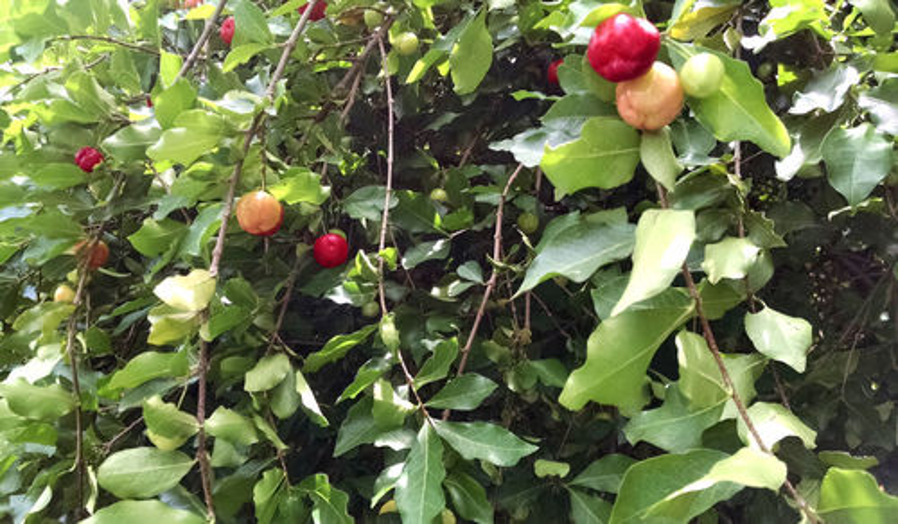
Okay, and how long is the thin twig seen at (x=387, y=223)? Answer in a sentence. The longest visible dimension of the thin twig seen at (x=387, y=223) is 18.8 cm.
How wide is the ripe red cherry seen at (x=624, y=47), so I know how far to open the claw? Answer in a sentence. From the image, the width of the ripe red cherry seen at (x=624, y=47) is estimated at 2.3 cm.
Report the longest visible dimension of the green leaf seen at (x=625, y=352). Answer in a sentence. Physically, the green leaf seen at (x=625, y=352) is about 5.1 cm in length.
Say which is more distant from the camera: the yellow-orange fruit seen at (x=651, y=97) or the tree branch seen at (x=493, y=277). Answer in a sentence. Between the yellow-orange fruit seen at (x=651, y=97) and the tree branch seen at (x=493, y=277), the one lying at greater depth is the tree branch.
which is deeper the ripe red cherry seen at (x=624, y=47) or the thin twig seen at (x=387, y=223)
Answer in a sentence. Between the ripe red cherry seen at (x=624, y=47) and the thin twig seen at (x=387, y=223), the object deeper in the scene is the thin twig.
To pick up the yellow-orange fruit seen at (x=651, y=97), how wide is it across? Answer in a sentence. The estimated width of the yellow-orange fruit seen at (x=651, y=97) is 2.2 cm.
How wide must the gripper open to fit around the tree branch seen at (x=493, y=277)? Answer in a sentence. The physical width of the tree branch seen at (x=493, y=277) comes out to 0.3 cm.
